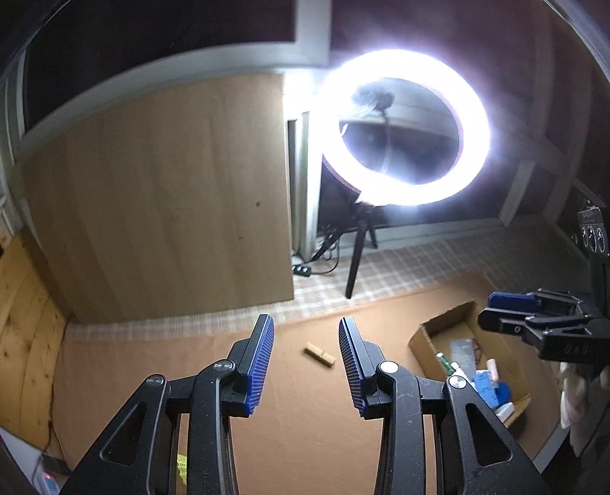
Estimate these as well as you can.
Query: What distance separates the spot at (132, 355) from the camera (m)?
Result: 0.341 m
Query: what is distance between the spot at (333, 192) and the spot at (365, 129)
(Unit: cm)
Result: 15.3 cm
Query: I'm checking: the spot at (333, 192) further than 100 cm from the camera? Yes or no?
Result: no
